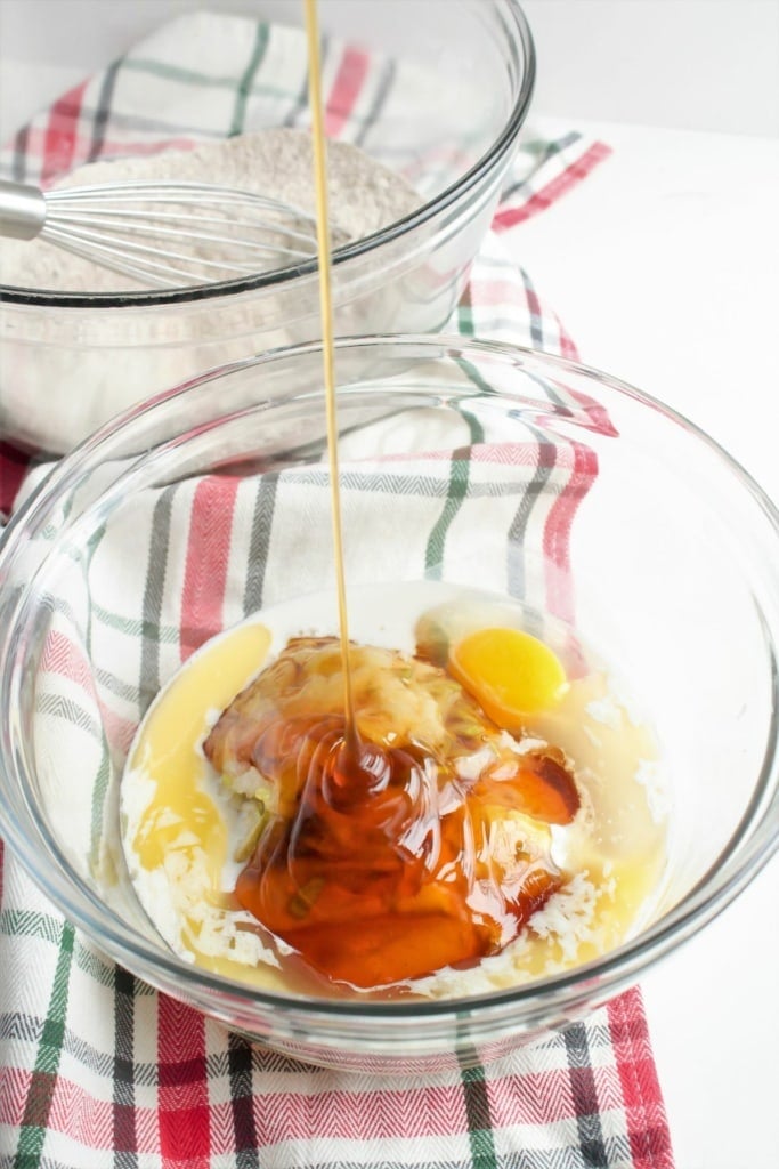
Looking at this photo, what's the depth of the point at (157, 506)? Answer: 27.2 inches
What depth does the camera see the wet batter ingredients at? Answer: 23.8 inches
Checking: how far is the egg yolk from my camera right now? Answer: 25.7 inches
